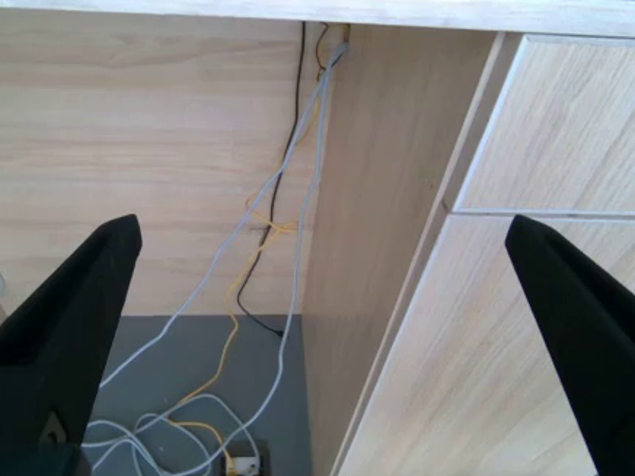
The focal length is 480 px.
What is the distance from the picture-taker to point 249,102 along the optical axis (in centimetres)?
81.4

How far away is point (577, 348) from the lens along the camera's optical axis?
0.103 metres

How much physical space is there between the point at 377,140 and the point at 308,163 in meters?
0.378

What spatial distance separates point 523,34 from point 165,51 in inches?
24.16

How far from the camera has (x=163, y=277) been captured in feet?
3.582

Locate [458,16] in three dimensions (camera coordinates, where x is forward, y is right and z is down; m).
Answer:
(0.252, 0.069, -0.108)

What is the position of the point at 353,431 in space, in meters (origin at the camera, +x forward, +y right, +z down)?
(0.628, 0.045, 0.246)

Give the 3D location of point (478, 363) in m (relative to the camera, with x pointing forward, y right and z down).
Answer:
(0.497, 0.158, 0.124)

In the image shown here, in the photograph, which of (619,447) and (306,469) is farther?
(306,469)

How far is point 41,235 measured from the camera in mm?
985

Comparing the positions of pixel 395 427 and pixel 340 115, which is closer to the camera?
pixel 395 427

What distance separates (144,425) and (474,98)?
3.151 ft

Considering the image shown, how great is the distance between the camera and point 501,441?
637 millimetres

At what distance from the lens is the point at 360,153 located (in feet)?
1.980

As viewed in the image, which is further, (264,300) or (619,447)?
(264,300)

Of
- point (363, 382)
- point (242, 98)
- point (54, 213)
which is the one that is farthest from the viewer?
point (54, 213)

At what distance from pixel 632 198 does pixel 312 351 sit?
0.729 m

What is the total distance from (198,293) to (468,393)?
2.417 feet

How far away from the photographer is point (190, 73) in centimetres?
77.4

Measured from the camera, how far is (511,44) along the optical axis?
272 millimetres

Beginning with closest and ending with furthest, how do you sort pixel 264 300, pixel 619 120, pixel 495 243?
pixel 619 120, pixel 495 243, pixel 264 300

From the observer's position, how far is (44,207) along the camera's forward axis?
0.936 meters

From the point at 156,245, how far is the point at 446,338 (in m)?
0.726
